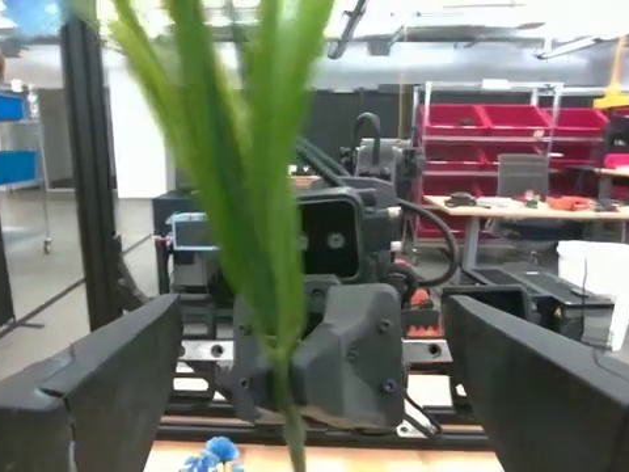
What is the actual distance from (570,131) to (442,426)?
4.18m

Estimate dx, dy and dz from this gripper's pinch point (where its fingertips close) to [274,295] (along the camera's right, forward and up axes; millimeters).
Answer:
(-11, 0, 4)

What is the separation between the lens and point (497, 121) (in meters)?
3.95

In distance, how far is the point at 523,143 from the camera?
12.815ft

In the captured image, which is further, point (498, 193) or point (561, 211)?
point (498, 193)

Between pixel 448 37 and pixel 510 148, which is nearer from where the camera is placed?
pixel 510 148

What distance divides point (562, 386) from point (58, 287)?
3.83m

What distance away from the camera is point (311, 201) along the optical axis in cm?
21.8

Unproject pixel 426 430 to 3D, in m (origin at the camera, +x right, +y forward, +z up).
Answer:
(0.153, 0.595, -0.268)

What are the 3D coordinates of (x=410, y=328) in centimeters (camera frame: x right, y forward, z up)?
(4.2, 19.3, -4.1)

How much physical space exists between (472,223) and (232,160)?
3347mm

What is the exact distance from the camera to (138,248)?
4195mm

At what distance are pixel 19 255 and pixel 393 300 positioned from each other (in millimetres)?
4758

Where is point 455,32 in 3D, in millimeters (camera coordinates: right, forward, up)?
(1468, 4590, 2146)

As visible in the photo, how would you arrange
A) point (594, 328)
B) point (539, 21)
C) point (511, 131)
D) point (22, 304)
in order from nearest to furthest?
point (594, 328)
point (22, 304)
point (511, 131)
point (539, 21)

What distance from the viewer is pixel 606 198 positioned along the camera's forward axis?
11.688 feet

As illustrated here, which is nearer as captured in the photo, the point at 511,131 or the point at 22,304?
the point at 22,304

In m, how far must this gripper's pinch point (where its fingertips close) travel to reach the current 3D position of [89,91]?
0.48

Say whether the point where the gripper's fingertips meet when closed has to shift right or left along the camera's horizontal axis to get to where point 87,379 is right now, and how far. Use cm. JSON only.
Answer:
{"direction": "left", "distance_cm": 3.4}

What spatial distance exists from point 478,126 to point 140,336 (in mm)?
4205

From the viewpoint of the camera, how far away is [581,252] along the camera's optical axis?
2487 mm

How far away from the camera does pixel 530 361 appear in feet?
0.26

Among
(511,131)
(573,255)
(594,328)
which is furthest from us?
(511,131)

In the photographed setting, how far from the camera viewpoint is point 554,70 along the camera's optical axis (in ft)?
14.91

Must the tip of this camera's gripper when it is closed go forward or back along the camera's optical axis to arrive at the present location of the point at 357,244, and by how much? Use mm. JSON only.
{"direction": "forward", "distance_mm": 107}

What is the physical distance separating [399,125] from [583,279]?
2.58 metres

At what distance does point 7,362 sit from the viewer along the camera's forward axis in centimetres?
222.7
